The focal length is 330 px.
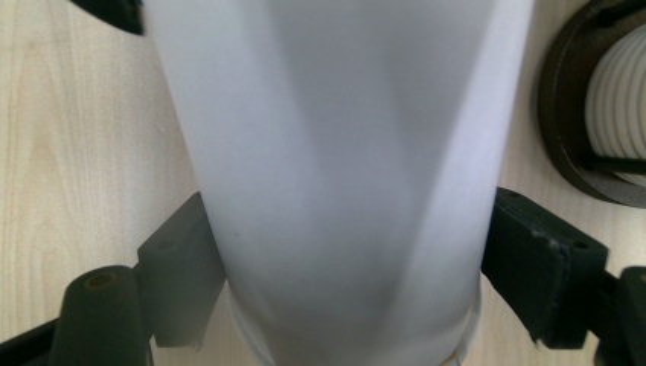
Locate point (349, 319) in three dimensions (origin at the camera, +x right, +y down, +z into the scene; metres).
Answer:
(0.006, 0.030, 0.072)

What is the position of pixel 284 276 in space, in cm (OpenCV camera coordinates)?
(-0.8, 2.0, 6.9)

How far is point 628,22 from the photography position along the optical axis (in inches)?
5.86

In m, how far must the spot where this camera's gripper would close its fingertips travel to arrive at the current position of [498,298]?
0.116

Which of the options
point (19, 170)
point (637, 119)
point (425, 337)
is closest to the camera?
point (425, 337)

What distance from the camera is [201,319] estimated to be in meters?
0.076

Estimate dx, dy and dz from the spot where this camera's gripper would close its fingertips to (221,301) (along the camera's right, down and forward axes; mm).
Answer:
(-59, 53, 53)

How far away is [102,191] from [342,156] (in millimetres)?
144

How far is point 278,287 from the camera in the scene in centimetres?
7.1

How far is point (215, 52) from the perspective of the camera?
5.3cm

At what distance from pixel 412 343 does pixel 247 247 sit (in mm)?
45

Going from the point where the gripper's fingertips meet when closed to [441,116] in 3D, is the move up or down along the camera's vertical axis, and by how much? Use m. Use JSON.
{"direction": "up", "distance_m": 0.018}

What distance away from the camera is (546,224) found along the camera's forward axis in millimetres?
72

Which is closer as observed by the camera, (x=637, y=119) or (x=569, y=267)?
(x=569, y=267)

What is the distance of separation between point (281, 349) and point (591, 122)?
0.163 metres

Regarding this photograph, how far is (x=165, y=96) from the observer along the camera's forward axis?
152 millimetres

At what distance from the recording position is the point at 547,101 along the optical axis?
154mm

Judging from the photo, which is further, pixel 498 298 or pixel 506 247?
pixel 498 298

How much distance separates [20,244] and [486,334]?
236mm

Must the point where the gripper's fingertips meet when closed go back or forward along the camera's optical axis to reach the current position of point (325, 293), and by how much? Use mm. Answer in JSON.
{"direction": "back", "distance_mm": 43}

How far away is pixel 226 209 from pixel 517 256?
6.6 centimetres

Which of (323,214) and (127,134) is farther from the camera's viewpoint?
(127,134)

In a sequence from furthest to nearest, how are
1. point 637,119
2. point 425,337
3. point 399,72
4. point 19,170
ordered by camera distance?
1. point 19,170
2. point 637,119
3. point 425,337
4. point 399,72

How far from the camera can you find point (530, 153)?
0.165 metres

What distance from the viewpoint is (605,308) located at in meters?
0.062

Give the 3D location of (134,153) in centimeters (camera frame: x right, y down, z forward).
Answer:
(-8.8, -1.4, 15.4)

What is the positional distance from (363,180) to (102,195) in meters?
0.146
